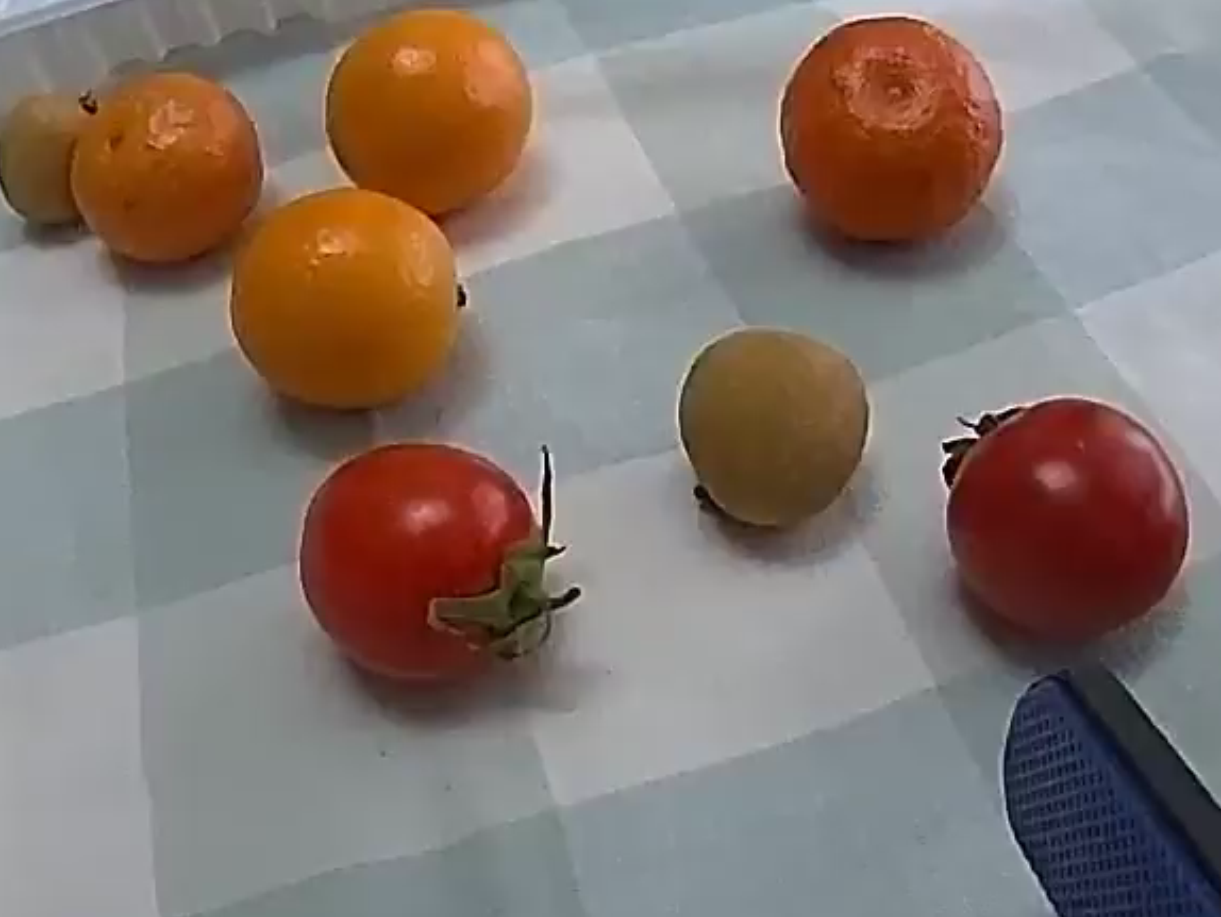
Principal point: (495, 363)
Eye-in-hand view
**In millimeters, what is the displacement from the camera's optical center to the tangerine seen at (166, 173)? Use the axes x forward, y left, z up.**
(267, 61, 27)

